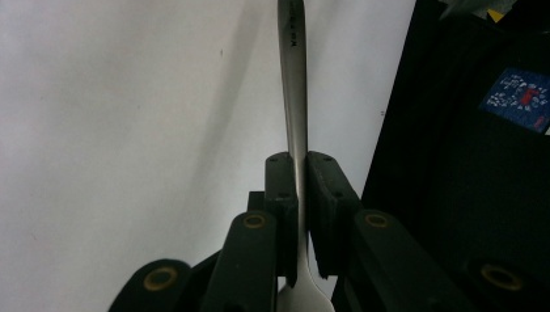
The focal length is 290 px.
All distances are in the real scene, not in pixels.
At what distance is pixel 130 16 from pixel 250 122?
96 mm

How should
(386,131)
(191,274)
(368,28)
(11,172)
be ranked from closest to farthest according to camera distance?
1. (191,274)
2. (11,172)
3. (368,28)
4. (386,131)

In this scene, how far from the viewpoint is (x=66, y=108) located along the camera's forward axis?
0.518 feet

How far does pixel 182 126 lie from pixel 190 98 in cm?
1.7

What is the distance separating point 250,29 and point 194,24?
3.5cm

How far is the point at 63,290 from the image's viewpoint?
5.78 inches

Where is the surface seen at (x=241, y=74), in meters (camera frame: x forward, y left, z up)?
(0.175, 0.021, 0.050)

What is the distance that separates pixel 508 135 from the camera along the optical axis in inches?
8.19

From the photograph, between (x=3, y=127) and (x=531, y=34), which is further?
(x=531, y=34)

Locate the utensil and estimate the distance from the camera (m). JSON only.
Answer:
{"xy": [295, 117], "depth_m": 0.093}

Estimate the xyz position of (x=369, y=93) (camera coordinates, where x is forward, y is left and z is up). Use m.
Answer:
(0.186, -0.062, 0.041)

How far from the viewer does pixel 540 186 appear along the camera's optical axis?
19.2 cm

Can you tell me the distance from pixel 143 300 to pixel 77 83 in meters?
0.157

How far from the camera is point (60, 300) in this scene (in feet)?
0.479

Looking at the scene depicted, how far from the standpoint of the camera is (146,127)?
16.3 centimetres

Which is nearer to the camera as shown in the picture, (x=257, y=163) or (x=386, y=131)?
(x=257, y=163)

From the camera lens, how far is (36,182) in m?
0.151

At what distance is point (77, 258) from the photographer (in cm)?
15.0
